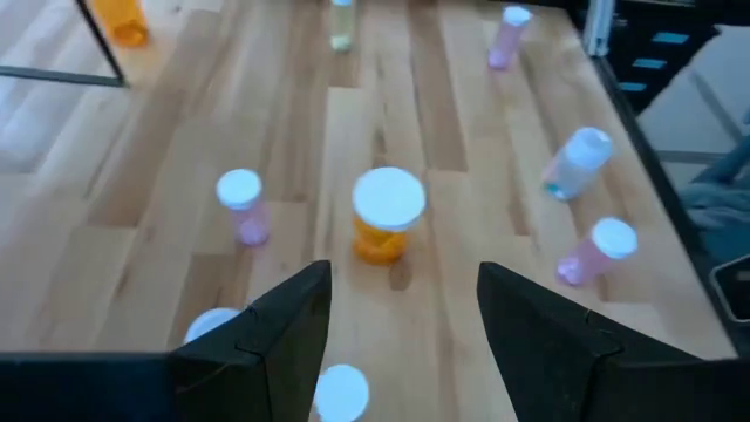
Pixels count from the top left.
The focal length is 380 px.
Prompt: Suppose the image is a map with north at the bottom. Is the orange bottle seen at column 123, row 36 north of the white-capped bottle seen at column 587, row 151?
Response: No.

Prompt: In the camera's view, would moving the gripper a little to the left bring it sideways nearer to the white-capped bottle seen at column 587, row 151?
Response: No.

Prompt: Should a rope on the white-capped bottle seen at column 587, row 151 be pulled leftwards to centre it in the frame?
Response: Yes.

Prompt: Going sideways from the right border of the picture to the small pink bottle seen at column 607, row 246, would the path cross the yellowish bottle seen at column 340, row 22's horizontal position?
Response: No.

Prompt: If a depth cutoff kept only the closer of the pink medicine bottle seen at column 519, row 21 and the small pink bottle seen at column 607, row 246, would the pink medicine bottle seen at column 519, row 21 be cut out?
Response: Yes.

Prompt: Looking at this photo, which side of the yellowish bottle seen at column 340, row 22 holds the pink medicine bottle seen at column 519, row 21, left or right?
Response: Right.

